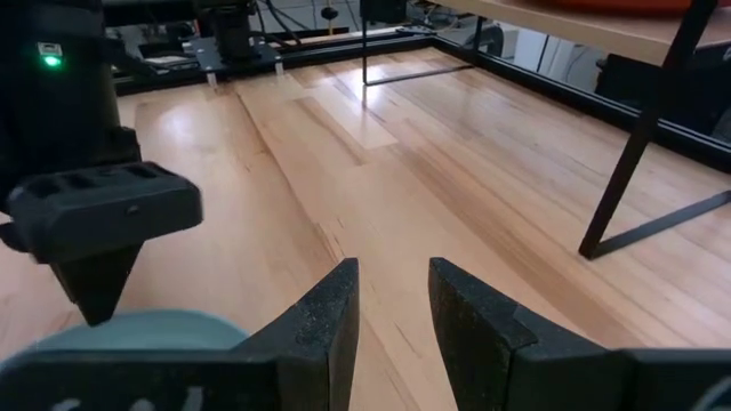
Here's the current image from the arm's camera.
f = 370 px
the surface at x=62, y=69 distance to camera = 156 millimetres
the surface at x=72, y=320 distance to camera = 236 millimetres
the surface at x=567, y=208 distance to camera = 322 millimetres
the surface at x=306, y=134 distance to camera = 441 millimetres
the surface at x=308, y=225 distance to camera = 308 millimetres
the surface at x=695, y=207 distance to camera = 319 millimetres
